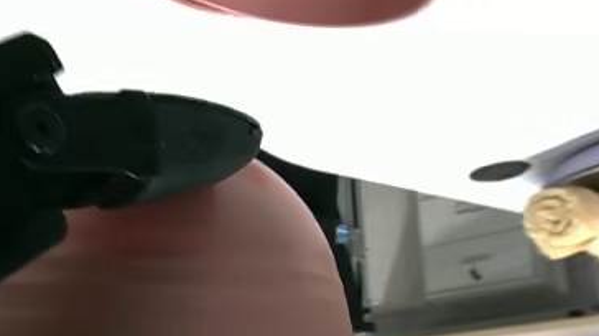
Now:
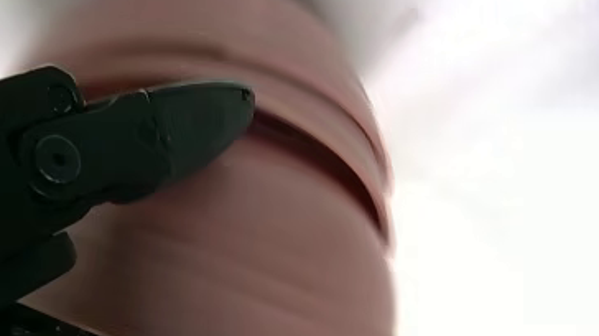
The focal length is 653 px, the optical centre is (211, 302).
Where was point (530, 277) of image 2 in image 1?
[521, 5]
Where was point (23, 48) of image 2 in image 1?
out of view
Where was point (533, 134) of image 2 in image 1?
out of view
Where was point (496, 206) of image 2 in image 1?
out of view
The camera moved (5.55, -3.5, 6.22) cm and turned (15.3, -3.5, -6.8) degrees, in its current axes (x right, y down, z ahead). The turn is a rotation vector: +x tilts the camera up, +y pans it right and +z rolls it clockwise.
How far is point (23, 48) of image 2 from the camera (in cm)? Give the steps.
Same point in image 1: out of view, so can't triangulate
Estimated depth ~ 23.6 cm
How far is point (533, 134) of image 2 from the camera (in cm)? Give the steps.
Same point in image 1: out of view, so can't triangulate
Estimated depth ~ 25.0 cm
